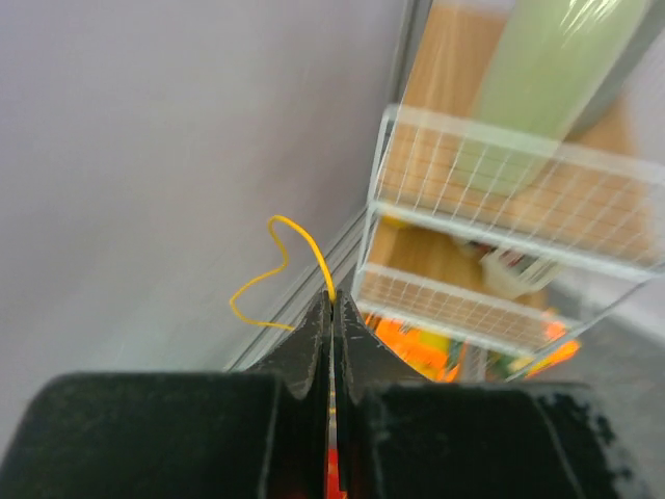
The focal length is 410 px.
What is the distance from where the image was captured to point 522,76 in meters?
0.222

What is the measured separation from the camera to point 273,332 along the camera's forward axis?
685mm

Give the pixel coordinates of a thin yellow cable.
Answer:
(297, 228)

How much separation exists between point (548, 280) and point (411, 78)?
0.229 meters

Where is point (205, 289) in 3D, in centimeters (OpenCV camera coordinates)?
(-16.1, 4.7, 48.9)

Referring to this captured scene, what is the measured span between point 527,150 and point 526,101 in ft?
0.097

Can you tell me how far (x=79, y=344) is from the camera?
0.354 m

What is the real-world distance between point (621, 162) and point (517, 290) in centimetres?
16.1

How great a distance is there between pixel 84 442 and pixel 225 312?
0.560 metres

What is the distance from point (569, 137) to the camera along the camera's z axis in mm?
317

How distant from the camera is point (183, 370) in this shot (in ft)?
1.793

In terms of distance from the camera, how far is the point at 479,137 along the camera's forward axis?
0.243 m

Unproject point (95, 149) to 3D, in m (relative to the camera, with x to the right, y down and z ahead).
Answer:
(-0.165, -0.068, 0.272)

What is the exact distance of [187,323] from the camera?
49.5 centimetres

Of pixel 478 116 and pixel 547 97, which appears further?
pixel 478 116

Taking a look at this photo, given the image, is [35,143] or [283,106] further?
[283,106]

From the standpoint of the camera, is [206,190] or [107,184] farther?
[206,190]

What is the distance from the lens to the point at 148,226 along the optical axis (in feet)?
1.157
